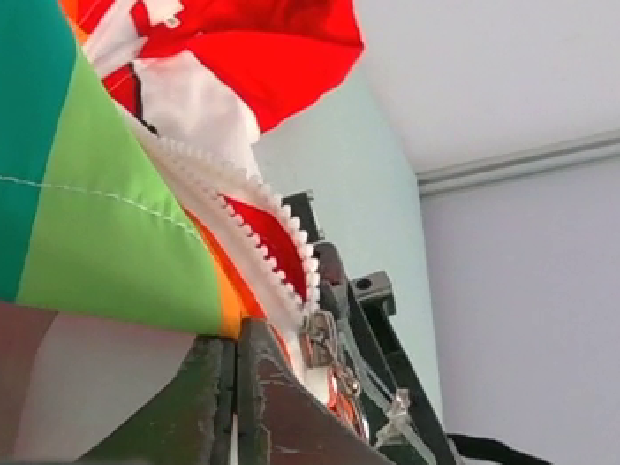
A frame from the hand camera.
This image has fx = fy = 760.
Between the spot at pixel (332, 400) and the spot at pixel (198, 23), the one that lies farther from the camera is the spot at pixel (198, 23).
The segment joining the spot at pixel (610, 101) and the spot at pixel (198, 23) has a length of 663 millimeters.
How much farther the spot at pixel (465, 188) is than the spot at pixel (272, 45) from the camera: 612 millimeters.
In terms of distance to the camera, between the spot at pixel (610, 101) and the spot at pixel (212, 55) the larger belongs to the spot at pixel (610, 101).
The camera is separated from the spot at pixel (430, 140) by 990 millimeters.
